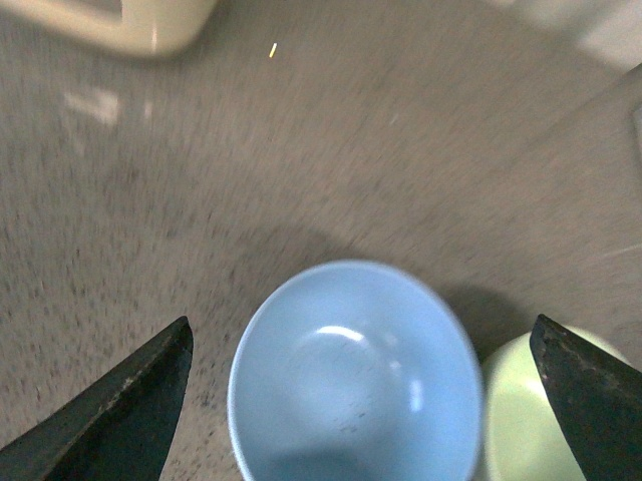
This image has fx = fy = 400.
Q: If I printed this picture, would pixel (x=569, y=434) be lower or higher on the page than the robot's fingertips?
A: Lower
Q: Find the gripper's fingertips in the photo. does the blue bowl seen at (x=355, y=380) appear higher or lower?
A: Lower
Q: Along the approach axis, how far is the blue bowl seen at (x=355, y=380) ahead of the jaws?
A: Approx. 0.088 m
